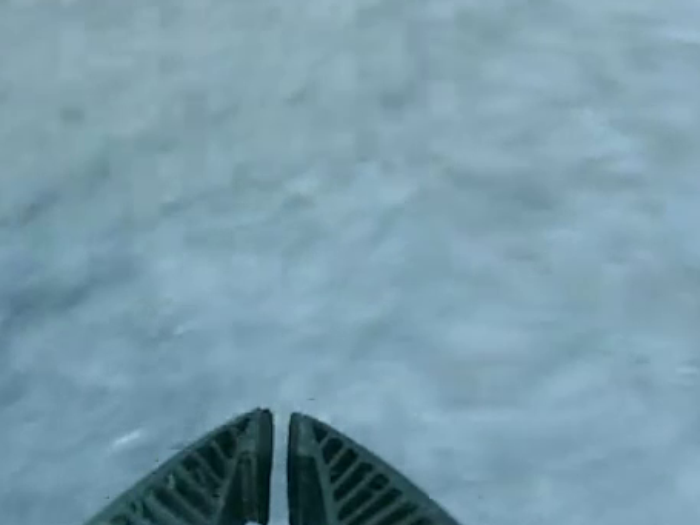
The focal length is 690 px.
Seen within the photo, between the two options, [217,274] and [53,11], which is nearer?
[217,274]

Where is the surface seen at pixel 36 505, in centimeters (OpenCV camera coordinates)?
(-6.8, 5.3, 14.6)

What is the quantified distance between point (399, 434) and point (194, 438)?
0.044 meters

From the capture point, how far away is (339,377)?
0.476 feet

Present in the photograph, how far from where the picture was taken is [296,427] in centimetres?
12.1

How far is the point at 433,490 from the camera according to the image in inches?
5.31

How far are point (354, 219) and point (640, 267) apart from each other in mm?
60

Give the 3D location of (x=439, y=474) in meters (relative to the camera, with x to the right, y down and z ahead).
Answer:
(0.018, 0.042, 0.136)

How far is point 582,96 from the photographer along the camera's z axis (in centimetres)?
15.7

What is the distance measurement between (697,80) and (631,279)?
47mm

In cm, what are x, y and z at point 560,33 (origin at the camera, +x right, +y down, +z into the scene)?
(4.8, -5.2, 16.3)

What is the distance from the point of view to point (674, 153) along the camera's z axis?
0.149 m

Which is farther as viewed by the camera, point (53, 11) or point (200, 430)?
point (53, 11)

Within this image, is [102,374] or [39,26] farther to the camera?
[39,26]

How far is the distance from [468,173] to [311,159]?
3.6cm

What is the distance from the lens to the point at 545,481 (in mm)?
133

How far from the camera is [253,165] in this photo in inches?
6.50

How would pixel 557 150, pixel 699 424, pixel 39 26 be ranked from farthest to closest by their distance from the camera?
pixel 39 26 > pixel 557 150 > pixel 699 424

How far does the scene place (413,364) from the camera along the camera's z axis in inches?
5.65

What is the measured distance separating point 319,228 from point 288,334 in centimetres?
2.5

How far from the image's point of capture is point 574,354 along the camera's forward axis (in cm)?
14.0

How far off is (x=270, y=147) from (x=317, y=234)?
1.02 inches

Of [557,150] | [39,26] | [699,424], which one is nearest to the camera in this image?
[699,424]
